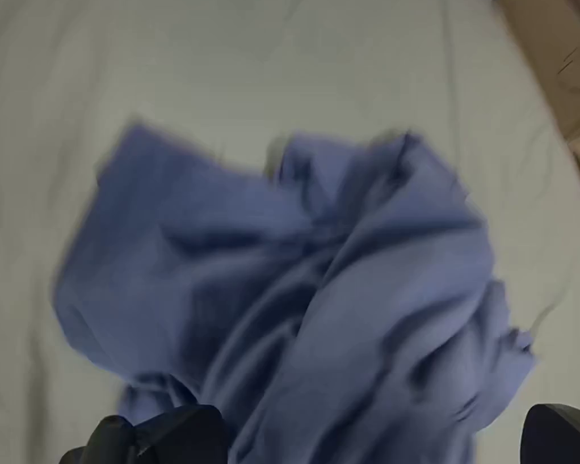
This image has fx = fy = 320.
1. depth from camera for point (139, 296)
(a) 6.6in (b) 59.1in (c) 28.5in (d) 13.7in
(a)
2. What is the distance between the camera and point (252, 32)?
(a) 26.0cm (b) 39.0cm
(a)
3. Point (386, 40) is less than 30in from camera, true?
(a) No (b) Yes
(b)
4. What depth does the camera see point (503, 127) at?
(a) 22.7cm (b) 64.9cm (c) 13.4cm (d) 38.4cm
(d)
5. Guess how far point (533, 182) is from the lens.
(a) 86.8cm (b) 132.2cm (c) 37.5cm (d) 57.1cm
(c)
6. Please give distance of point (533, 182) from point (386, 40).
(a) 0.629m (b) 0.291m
(b)
